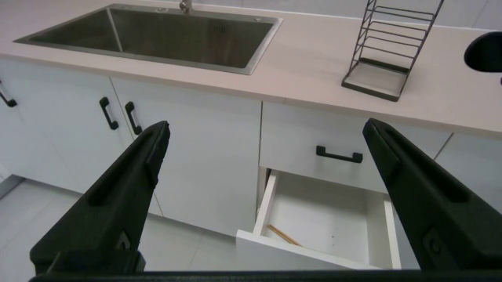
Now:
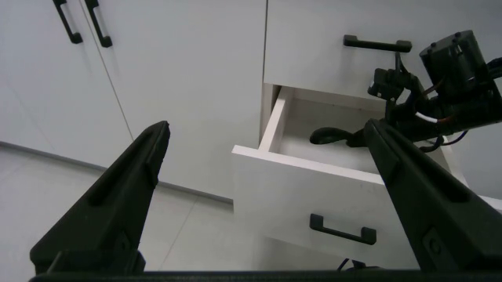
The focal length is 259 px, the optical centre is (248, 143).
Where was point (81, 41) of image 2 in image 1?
[117, 126]
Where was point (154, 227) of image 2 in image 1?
[168, 258]
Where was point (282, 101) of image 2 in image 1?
[274, 177]
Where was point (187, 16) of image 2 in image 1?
[203, 123]
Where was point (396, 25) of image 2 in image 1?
[353, 144]
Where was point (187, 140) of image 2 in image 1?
[198, 195]
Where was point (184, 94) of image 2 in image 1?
[197, 167]
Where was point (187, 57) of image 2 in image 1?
[201, 146]
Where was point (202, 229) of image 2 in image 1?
[209, 260]
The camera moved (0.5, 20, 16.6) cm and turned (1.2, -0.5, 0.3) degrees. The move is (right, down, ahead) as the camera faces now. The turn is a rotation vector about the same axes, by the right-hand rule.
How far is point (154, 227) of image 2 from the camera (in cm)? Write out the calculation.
Same point in image 1: (168, 258)
Lens distortion: small
Without the rotation = (168, 258) rotated by (-1.2, 0.5, -0.3) degrees = (170, 265)
Disparity in y = 265 - 227 = 38 px
Pixels from centre = 265 - 143 = 122 px
Depth = (focal length * move down - pixels from centre * move ahead) / disparity = (259 * 20 - 122 * 16.6) / 38 = (5180 - 2025.2) / 38 = 3154.8 / 38 = 83.0 cm
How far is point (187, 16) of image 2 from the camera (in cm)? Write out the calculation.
Same point in image 1: (203, 123)
Lens distortion: small
Without the rotation = (203, 123) rotated by (-1.2, 0.5, -0.3) degrees = (205, 129)
Disparity in y = 129 - 16 = 113 px
Pixels from centre = 129 - 143 = -14 px
Depth = (focal length * move down - pixels from centre * move ahead) / disparity = (259 * 20 - (-14) * 16.6) / 113 = (5180 - (-232.4)) / 113 = 5412.4 / 113 = 47.9 cm
